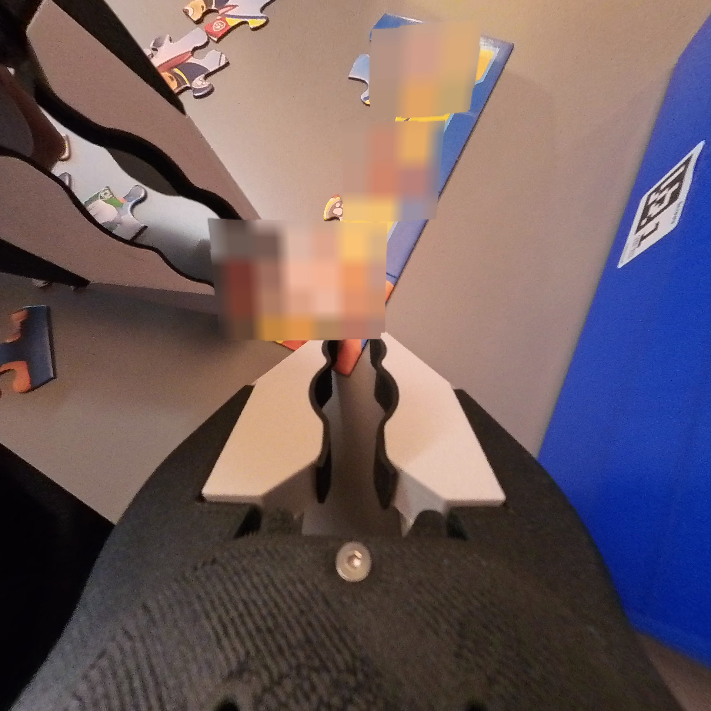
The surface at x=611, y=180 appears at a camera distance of 16.2 cm.
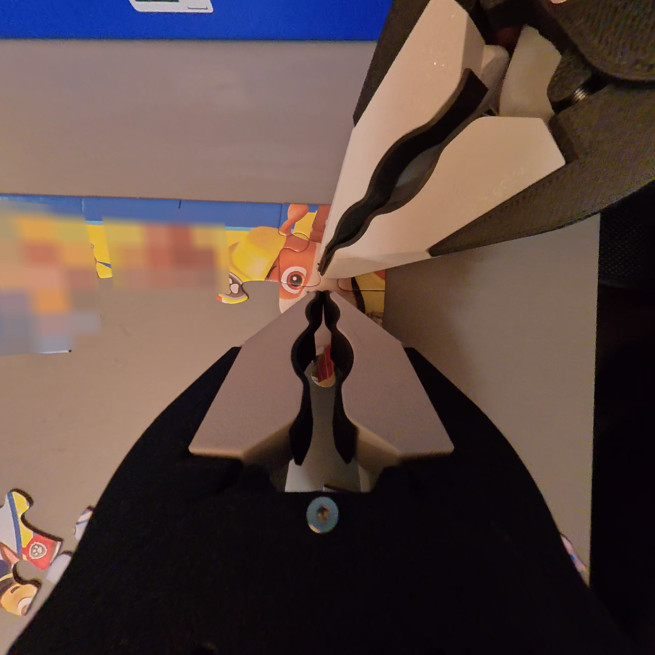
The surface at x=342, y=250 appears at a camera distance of 12.2 cm.
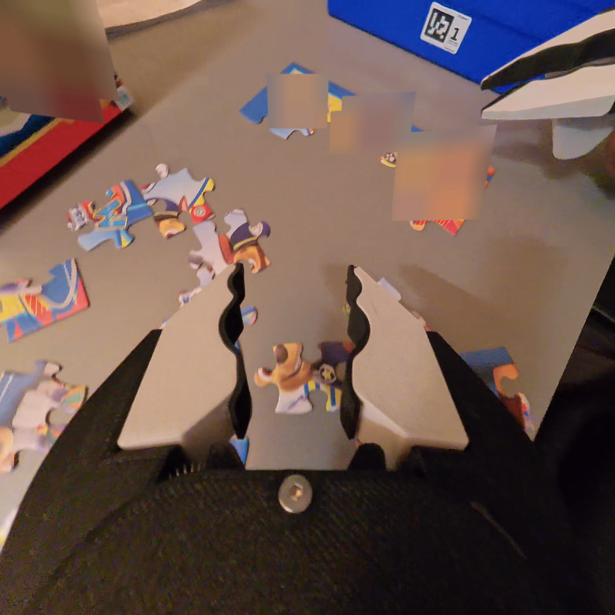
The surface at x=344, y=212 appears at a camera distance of 24.4 cm.
